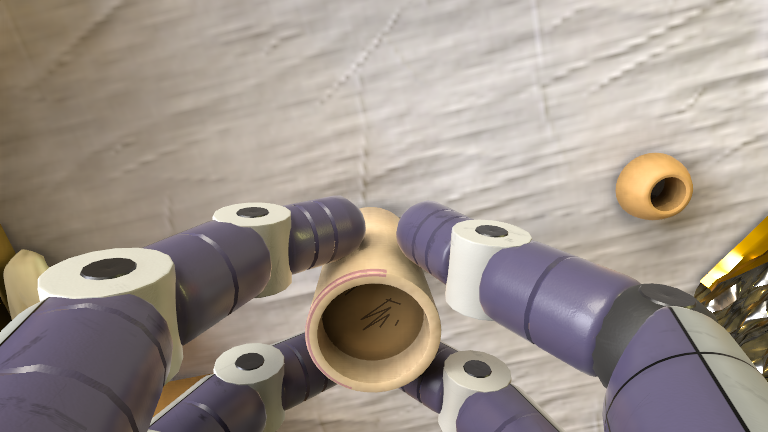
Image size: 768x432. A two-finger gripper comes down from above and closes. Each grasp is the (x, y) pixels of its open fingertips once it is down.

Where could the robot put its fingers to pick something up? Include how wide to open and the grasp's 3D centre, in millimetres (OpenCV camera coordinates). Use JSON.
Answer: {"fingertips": [[617, 229], [676, 134]], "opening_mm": 56, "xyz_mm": [139, -17, 249]}

